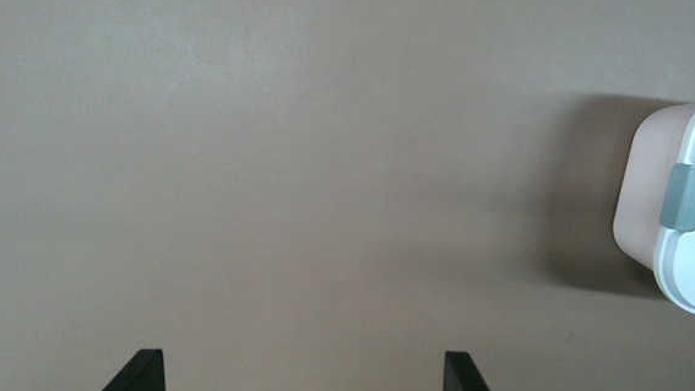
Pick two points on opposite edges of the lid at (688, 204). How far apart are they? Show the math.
Physical span ≈ 19.0 cm
Endpoints: (688, 125), (688, 310)
Span in pixels = 310 - 125 = 185 px
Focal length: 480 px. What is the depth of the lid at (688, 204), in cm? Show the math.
Distance from the camera = focal length × physical span / span in pixels = 480 × 19.0 / 185 = 49.3 cm
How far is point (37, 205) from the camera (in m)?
0.643
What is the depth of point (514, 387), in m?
0.667
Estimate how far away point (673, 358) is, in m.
0.652
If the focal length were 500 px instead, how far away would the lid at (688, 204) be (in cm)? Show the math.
Distance from the camera = focal length × physical span / span in pixels = 500 × 19.0 / 185 = 51.4 cm
